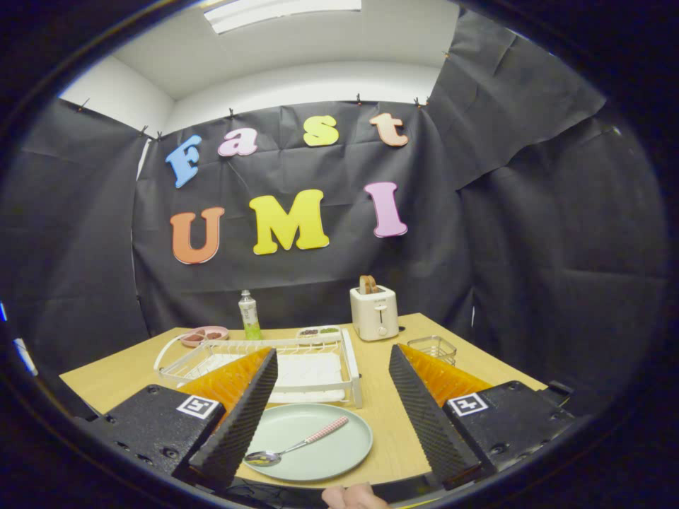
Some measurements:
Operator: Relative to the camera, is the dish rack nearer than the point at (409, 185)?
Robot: Yes.
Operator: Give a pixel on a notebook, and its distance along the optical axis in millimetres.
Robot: I can't spot any notebook.
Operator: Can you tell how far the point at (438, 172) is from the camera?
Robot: The photo places the point at (438, 172) at a depth of 1085 mm.
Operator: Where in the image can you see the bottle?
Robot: (250, 317)
